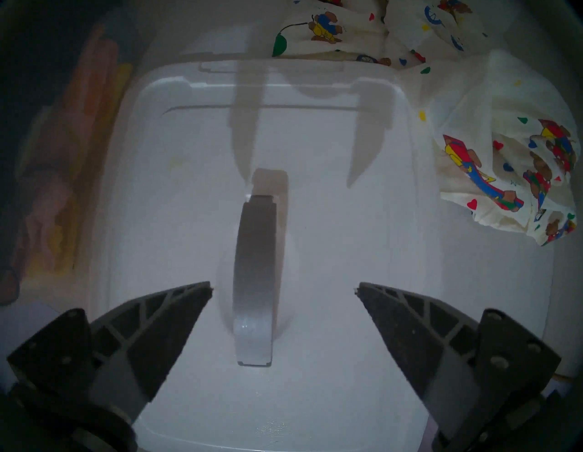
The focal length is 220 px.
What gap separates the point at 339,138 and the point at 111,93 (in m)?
0.223

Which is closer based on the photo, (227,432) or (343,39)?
(227,432)

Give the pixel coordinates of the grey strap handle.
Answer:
(254, 278)

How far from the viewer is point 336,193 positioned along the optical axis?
18.4 cm

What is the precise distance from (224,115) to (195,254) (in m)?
0.125

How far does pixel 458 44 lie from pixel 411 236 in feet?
0.910

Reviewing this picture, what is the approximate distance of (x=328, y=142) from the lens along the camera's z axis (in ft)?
0.625

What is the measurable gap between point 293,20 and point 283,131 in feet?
0.493

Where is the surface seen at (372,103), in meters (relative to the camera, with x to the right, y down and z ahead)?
(0.079, -0.113, 0.197)

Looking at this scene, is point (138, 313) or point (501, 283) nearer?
point (138, 313)

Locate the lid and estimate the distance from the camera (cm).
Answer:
(331, 240), 17.8 cm

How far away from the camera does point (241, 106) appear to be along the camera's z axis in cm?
19.5

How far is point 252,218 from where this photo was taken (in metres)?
0.142

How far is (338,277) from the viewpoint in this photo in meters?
0.174

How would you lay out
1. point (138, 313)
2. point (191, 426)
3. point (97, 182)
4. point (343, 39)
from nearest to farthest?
point (138, 313)
point (191, 426)
point (97, 182)
point (343, 39)

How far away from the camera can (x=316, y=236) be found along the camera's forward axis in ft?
0.585

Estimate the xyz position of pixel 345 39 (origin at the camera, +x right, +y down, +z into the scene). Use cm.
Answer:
(6.2, -19.9, 21.3)

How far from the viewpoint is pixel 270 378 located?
0.162 metres

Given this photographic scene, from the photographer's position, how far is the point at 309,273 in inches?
6.85
